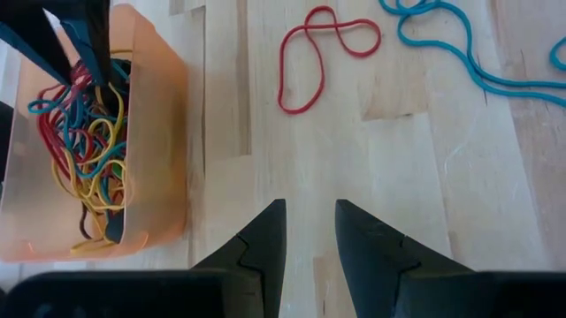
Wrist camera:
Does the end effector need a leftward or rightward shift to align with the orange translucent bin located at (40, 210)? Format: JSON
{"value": "left"}
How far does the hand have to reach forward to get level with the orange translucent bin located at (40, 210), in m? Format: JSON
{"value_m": 0.114}
